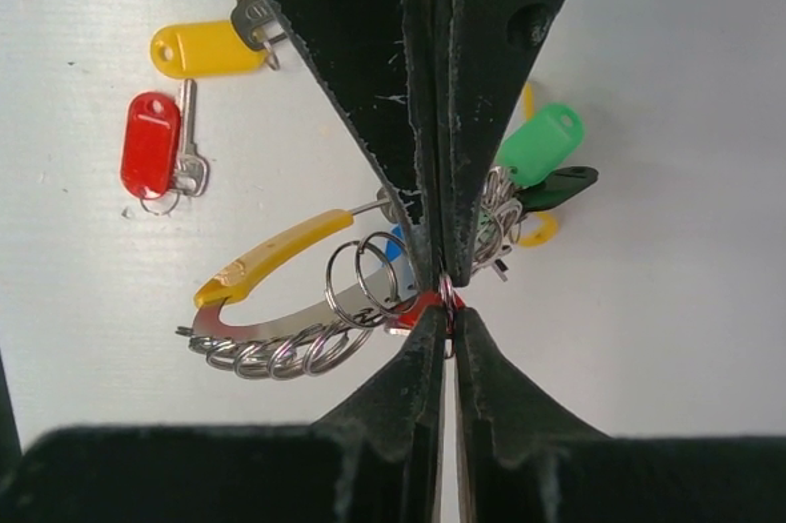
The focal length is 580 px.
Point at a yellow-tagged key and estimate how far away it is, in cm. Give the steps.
Location: (199, 51)
Edges: (150, 54), (246, 45)
Apparent span = sqrt((246 - 150)**2 + (54 - 45)**2) = 96 px
Real span ~ 4.1 cm
Distance = focal length * real span / apparent span = 580 * 4.1 / 96 = 24.8 cm
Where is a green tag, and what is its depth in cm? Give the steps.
Location: (548, 139)
Edges: (523, 124), (560, 164)
Apparent span = sqrt((560 - 523)**2 + (164 - 124)**2) = 54 px
Real span ~ 2.4 cm
Distance = focal length * real span / apparent span = 580 * 2.4 / 54 = 25.8 cm
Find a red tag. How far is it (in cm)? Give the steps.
Location: (155, 115)
Edges: (143, 197), (158, 92)
Apparent span = sqrt((158 - 143)**2 + (197 - 92)**2) = 106 px
Real span ~ 4.9 cm
Distance = focal length * real span / apparent span = 580 * 4.9 / 106 = 26.8 cm
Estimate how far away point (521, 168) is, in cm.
24.0
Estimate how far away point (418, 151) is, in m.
0.11
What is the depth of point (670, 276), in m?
0.30
